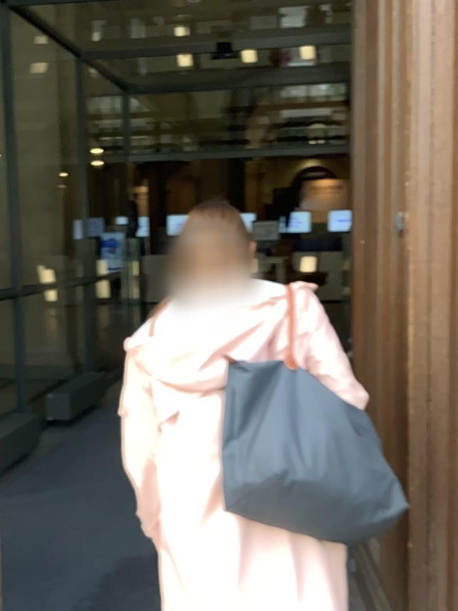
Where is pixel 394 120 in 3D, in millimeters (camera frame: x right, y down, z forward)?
(405, -452, 2284)

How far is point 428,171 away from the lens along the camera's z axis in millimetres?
2212

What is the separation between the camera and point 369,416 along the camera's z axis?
245 centimetres

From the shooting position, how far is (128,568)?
4.08 m

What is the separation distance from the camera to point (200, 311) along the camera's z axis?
196cm

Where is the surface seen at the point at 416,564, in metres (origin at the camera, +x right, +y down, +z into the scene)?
(0.47, 0.65, 2.30)

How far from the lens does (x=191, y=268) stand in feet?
6.89

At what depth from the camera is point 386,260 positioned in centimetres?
241

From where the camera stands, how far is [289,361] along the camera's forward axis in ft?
6.19

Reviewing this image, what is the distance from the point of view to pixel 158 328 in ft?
6.36

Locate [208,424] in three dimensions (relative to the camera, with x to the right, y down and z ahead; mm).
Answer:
(-41, 242, 1837)

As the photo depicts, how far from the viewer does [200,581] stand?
1.74m
